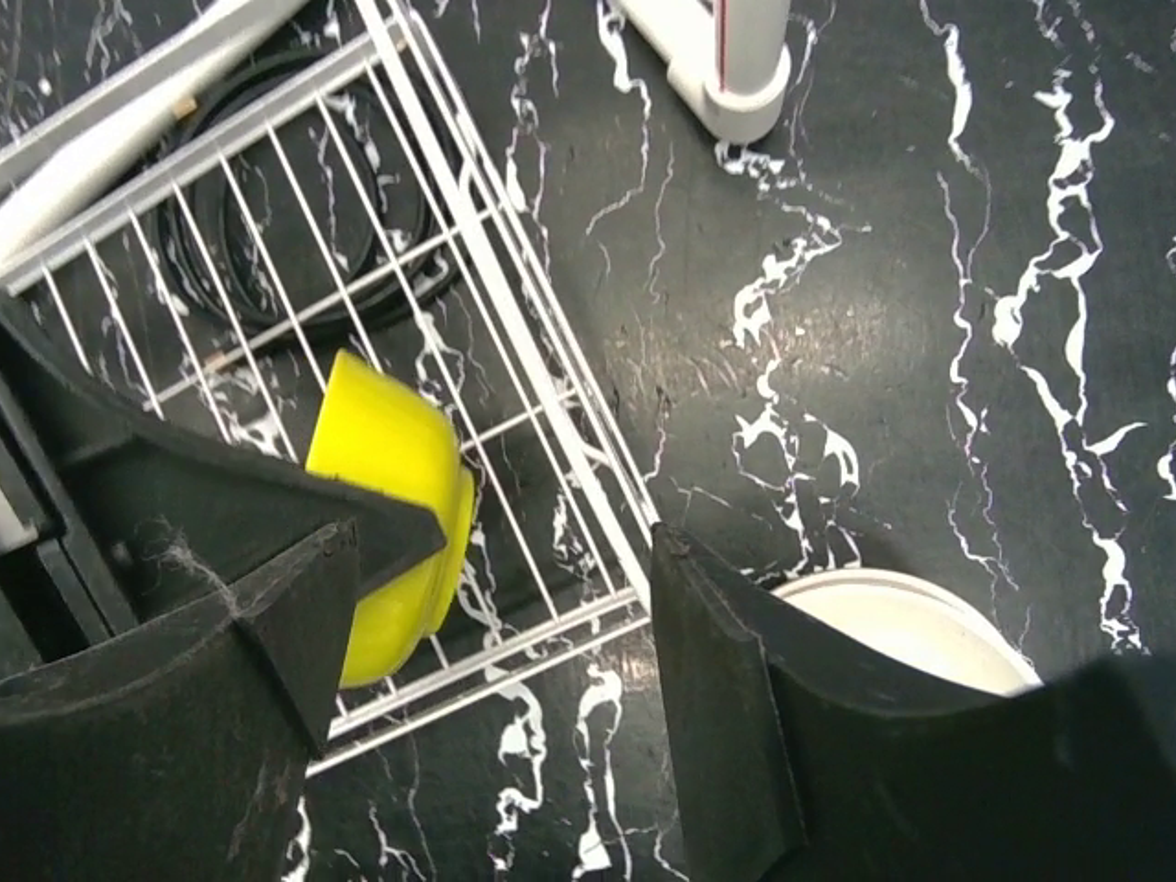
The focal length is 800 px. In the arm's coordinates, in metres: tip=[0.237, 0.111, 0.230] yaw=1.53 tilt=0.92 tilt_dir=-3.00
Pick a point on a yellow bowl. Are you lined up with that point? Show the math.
Yellow bowl: pixel (384, 441)
Going straight down, the gripper lands at: (627, 498)
Error right in the picture ≈ -0.052 m
Error up in the picture ≈ 0.021 m
Picture right, in the arm's axes = (cos(yaw), sin(yaw)) = (cos(1.53), sin(1.53)) = (0.041, 0.999)
Picture up, in the arm's axes = (-sin(yaw), cos(yaw)) = (-0.999, 0.041)
Move = error right · picture right + error up · picture up = -0.052 · (0.041, 0.999) + 0.021 · (-0.999, 0.041) = (-0.023, -0.051) m
Target = tip + move = (0.237, 0.111) + (-0.023, -0.051) = (0.214, 0.060) m
Length of the move = √((-0.023)² + (-0.051)²) = 0.056 m
Lined up (within 0.02 m)? 0.056 ≥ 0.02, so no
